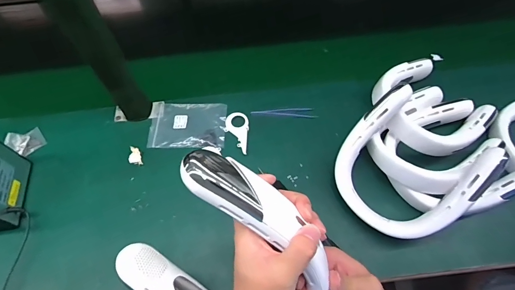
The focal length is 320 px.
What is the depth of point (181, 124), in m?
0.628
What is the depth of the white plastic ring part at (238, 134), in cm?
61.8
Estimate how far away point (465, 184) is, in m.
0.468
